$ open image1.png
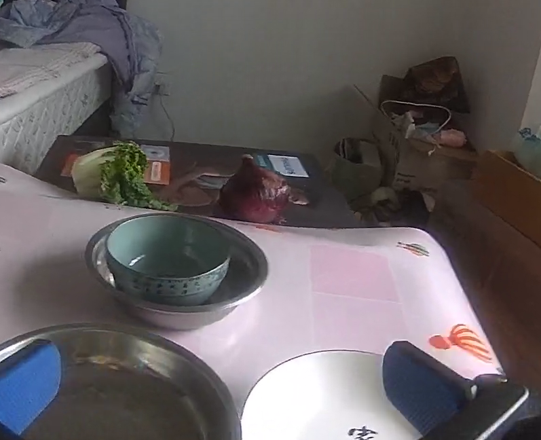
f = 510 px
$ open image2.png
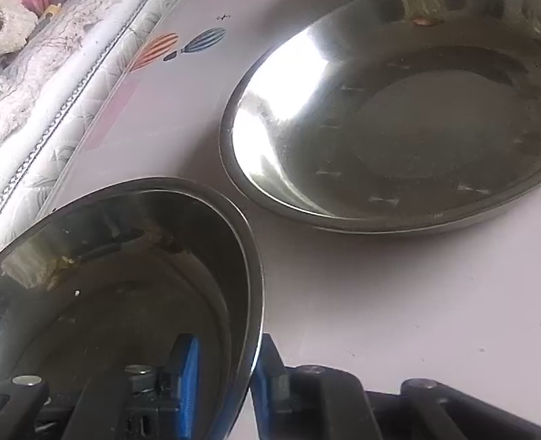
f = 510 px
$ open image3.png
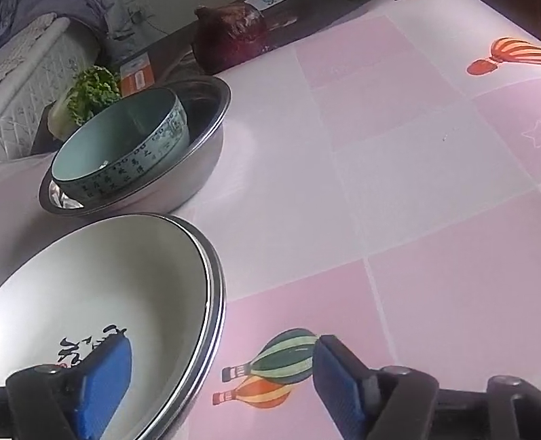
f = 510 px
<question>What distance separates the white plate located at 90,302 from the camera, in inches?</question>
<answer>11.6 in</answer>
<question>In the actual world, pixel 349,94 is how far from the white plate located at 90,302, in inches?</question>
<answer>9.6 in</answer>
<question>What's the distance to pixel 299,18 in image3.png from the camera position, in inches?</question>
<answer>27.4 in</answer>
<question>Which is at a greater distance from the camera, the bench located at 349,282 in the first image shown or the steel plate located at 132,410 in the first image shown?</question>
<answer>the bench</answer>
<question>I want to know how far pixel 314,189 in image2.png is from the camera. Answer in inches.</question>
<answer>9.5 in</answer>
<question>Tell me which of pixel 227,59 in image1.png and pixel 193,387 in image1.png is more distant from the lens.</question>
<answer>pixel 227,59 in image1.png</answer>
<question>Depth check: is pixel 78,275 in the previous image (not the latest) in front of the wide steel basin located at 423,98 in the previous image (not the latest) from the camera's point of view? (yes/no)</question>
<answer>yes</answer>
